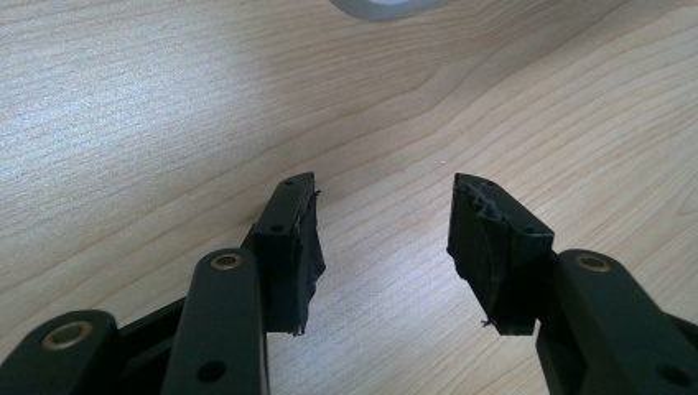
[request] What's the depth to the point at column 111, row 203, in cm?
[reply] about 10.2 cm
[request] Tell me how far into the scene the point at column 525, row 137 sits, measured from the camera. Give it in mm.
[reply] about 163 mm
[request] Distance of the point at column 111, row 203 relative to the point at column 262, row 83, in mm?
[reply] about 58 mm
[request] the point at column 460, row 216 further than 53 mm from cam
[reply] yes
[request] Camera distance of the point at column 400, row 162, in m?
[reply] about 0.138 m
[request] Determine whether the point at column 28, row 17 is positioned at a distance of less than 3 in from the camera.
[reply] no
